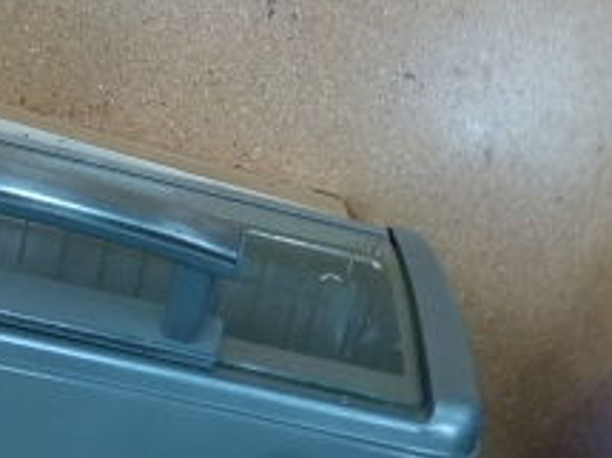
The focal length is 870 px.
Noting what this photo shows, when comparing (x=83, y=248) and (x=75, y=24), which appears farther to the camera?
(x=75, y=24)

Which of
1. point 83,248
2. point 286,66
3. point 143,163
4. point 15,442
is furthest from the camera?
point 286,66

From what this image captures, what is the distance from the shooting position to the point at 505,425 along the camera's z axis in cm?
56.3

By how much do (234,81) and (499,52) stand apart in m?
0.156

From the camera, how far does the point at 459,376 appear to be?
320 millimetres

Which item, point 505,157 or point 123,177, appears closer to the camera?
point 123,177

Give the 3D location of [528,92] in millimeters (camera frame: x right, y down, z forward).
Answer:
(132, -81, 521)

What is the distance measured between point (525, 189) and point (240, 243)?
0.984ft

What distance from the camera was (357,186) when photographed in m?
0.528

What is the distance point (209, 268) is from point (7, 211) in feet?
0.212

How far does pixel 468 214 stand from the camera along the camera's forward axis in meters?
0.534

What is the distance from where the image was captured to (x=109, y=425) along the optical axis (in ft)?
0.957

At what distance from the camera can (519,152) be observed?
528 millimetres

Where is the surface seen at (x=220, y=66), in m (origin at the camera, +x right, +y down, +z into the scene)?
(-0.050, -0.095, 0.512)

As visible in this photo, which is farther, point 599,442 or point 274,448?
point 599,442

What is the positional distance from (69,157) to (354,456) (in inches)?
9.18

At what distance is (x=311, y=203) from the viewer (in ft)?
1.600

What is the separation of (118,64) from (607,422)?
0.380 meters

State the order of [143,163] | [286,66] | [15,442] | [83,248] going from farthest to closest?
[286,66], [143,163], [83,248], [15,442]

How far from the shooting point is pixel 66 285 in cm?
30.7

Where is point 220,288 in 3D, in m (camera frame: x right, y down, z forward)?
(-0.041, 0.029, 0.413)

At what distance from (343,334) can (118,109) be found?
0.667 feet

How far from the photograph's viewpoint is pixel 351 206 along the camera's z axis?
530 millimetres
